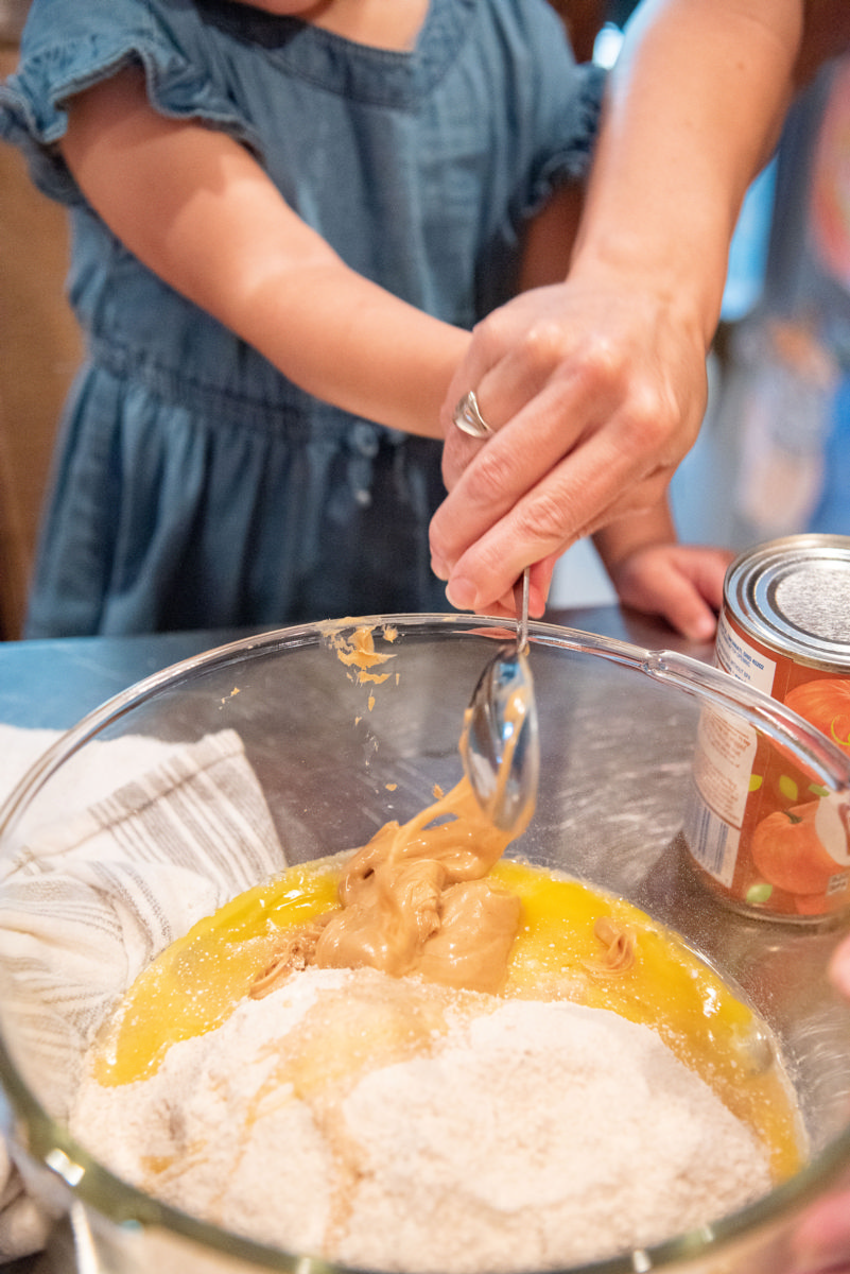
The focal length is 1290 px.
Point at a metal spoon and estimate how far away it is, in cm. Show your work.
Pixel: (504, 730)
Edge pixels: (499, 827), (527, 567)
Span in the image = sqrt((527 - 499)**2 + (827 - 567)**2) = 262 px
True span ~ 8.0 cm
Distance = focal length * true span / span in the image = 1290 * 8.0 / 262 = 39.4 cm
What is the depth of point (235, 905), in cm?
45.2
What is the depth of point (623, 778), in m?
0.510
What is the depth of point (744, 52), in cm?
57.0
